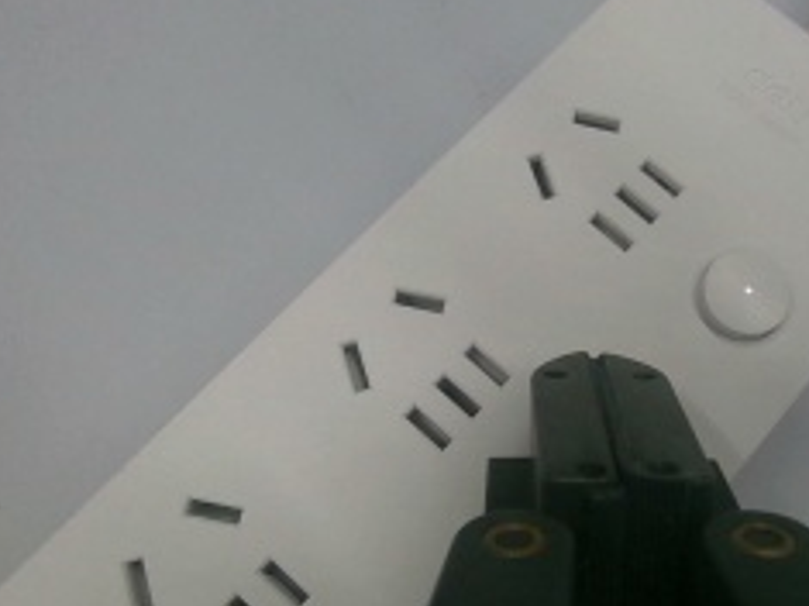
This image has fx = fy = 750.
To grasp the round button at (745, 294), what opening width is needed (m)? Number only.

0.014

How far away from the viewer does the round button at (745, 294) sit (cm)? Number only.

11.6

